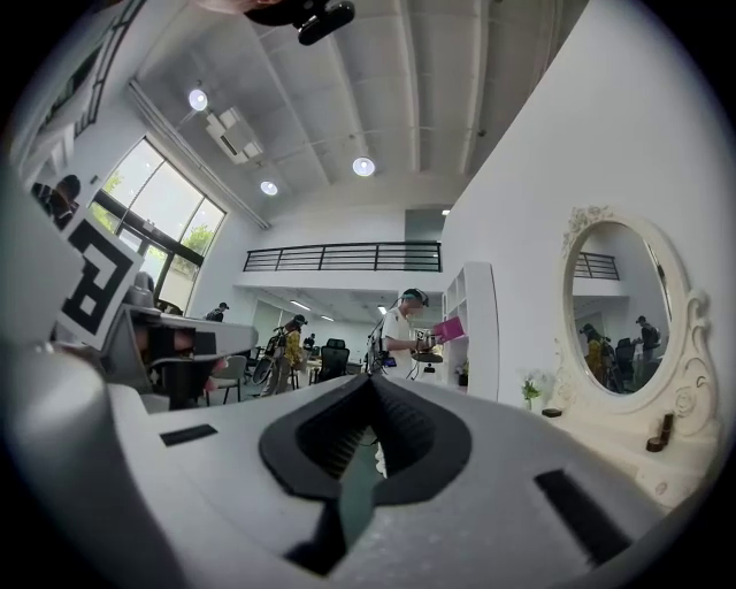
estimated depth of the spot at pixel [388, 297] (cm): 451.8
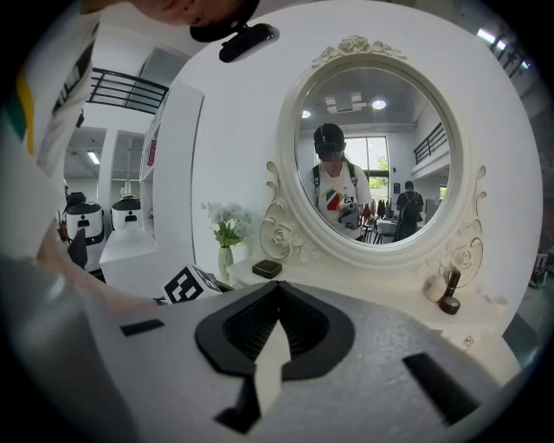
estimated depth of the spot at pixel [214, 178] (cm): 61.3
